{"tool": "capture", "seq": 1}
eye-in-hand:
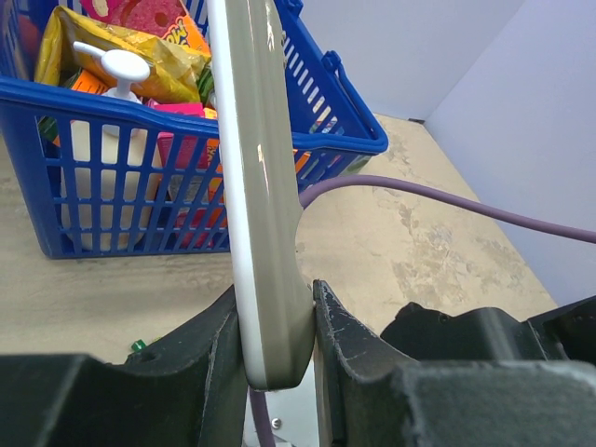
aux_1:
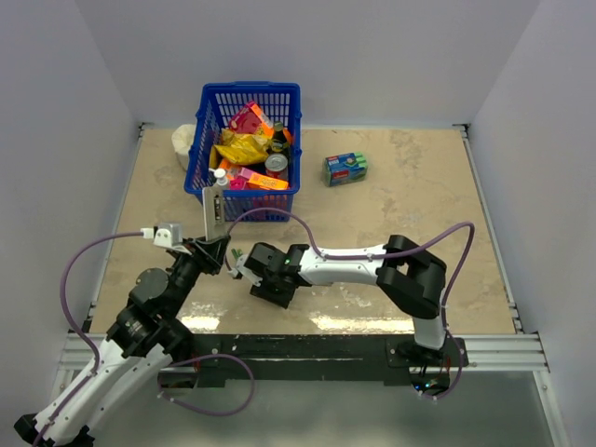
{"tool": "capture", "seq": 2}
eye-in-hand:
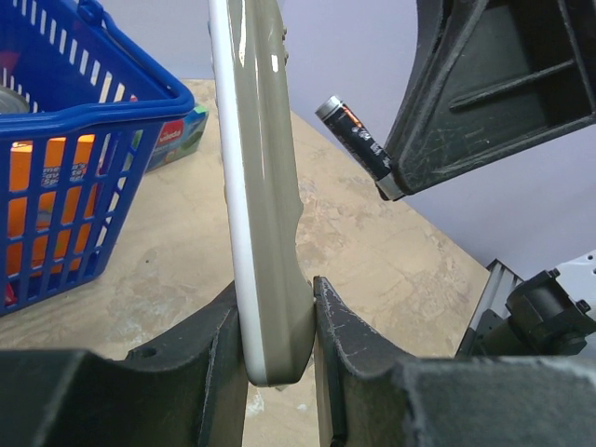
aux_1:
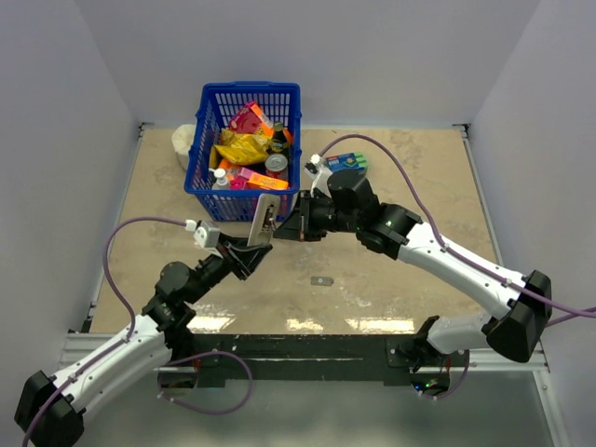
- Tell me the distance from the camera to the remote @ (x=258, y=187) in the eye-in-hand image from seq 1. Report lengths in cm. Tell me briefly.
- 10.0cm or so.
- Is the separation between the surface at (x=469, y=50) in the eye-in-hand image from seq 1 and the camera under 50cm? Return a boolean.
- False
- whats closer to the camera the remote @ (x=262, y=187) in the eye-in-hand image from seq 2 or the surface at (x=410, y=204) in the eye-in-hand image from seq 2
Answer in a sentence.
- The remote @ (x=262, y=187) in the eye-in-hand image from seq 2 is in front.
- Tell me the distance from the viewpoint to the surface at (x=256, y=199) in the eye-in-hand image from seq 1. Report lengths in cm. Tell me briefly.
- 10.0cm, roughly.
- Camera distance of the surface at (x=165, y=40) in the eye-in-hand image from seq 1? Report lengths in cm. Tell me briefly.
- It's roughly 45.0cm from the lens.
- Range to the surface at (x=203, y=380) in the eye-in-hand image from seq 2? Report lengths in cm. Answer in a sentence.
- The surface at (x=203, y=380) in the eye-in-hand image from seq 2 sits about 6.7cm away.
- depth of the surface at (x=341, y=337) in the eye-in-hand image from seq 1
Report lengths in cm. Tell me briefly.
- It's about 8.6cm away.
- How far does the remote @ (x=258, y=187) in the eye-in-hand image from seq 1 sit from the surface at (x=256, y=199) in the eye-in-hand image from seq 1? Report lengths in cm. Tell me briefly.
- 0.4cm or so.
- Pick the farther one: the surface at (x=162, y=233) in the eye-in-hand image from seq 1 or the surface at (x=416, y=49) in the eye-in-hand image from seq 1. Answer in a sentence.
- The surface at (x=416, y=49) in the eye-in-hand image from seq 1, it's more distant.
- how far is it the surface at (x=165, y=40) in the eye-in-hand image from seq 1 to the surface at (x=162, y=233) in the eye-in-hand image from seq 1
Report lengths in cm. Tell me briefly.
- My estimate is 26.4cm.
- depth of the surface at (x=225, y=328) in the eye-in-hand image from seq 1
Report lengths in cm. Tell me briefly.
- Its depth is about 9.1cm.
